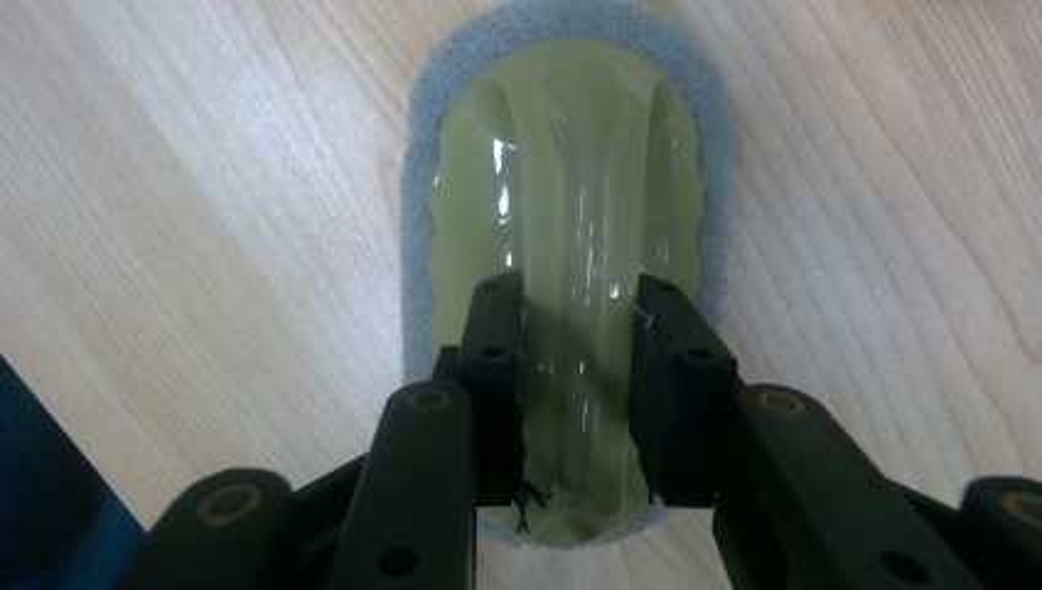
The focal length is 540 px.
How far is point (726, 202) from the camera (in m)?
0.148
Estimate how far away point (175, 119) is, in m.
0.143
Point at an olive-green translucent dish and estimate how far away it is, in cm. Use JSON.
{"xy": [566, 190], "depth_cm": 9.0}
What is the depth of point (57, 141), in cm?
14.4
